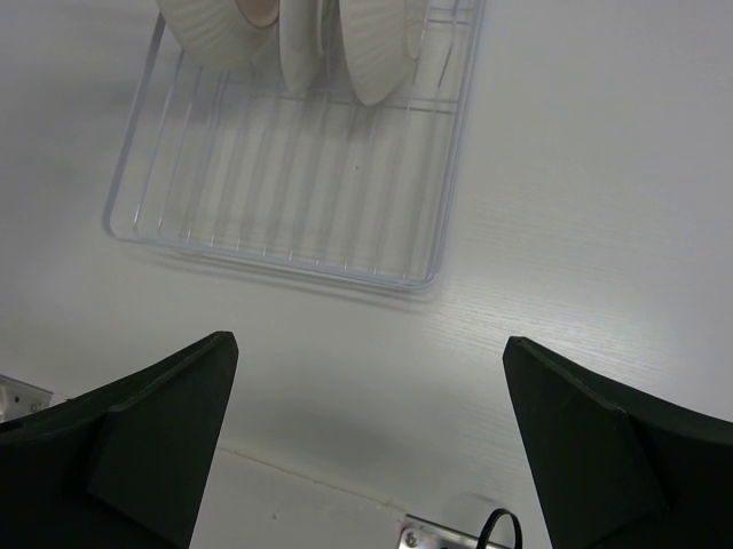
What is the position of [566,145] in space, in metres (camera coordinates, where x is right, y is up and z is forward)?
(0.195, 0.137, 0.456)

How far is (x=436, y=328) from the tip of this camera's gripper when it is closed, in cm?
30.6

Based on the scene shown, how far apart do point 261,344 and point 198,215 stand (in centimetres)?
16.7

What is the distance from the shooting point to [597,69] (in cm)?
46.4

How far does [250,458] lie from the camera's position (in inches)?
17.84

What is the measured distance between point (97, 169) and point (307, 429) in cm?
40.1

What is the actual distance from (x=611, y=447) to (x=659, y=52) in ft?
1.709

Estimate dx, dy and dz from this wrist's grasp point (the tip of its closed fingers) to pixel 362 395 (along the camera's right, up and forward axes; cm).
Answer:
(-1.0, -9.3, 29.8)

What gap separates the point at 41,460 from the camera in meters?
0.063

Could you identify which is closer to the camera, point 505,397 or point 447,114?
point 505,397

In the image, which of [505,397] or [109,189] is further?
[109,189]

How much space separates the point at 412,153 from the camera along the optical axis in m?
0.480

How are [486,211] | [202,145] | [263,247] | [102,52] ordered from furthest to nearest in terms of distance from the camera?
[102,52] → [202,145] → [263,247] → [486,211]

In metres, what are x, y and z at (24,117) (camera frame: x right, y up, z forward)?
(-0.445, 0.207, 0.566)

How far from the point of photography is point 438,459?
0.426m

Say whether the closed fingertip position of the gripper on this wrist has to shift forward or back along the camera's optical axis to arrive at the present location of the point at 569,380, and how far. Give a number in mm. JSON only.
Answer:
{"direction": "back", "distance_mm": 48}

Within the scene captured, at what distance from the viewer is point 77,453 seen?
2.77 inches

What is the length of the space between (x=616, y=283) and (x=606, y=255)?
0.028 m

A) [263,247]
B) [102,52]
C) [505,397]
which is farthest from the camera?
[102,52]

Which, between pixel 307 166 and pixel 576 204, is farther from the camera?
pixel 307 166

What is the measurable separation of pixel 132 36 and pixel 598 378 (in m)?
0.675

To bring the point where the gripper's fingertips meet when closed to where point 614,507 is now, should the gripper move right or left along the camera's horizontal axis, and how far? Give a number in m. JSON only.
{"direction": "right", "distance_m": 0.047}

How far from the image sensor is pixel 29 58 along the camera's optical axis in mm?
579

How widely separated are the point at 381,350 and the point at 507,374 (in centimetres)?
31.2

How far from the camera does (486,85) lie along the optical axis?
0.480 m

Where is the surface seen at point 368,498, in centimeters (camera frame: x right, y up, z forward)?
(-0.6, -20.9, 42.9)

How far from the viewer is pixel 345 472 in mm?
437
